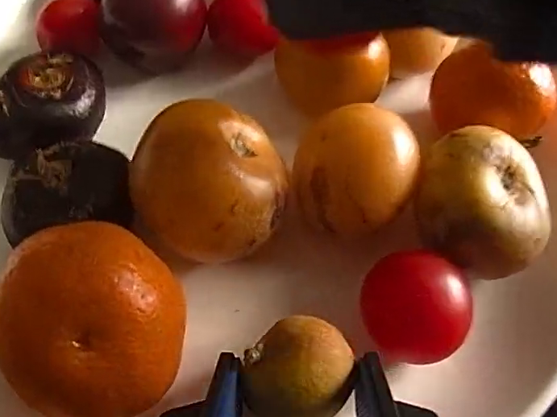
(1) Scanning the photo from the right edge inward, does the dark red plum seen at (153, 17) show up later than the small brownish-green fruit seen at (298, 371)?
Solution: yes
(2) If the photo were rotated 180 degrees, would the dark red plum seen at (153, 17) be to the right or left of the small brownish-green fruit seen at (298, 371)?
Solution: right
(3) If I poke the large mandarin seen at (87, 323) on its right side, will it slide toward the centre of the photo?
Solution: no
